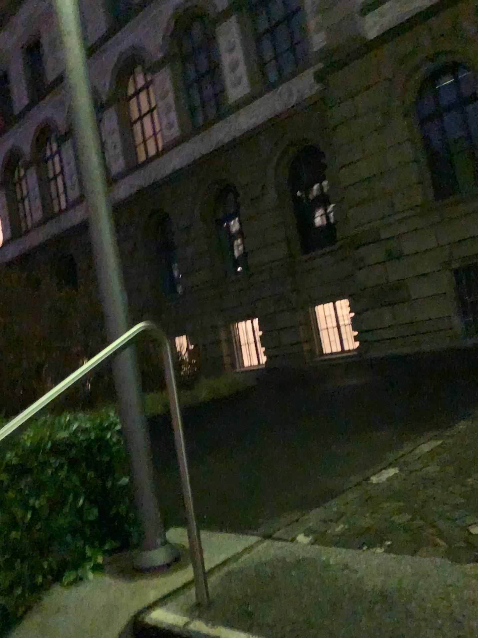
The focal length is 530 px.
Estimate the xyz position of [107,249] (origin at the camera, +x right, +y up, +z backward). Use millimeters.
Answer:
(-578, 278, -2344)

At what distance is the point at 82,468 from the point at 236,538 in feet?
2.59

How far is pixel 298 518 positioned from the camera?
2533mm

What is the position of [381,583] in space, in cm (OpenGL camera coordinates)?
(47, -89, -175)

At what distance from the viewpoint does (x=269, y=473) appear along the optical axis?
359 centimetres

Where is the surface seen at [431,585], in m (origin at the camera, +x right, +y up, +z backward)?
(0.61, -0.86, -1.67)

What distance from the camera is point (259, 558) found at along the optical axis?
214 centimetres

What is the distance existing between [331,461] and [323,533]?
1.31 meters

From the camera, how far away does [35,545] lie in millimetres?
2246

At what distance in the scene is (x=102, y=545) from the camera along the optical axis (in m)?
2.47

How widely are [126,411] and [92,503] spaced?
0.54 meters

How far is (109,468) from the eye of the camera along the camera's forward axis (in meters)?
2.58

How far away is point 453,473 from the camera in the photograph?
2711 millimetres

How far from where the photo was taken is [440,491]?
8.17ft

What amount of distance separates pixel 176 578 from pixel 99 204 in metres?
1.58

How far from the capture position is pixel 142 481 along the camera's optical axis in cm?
234
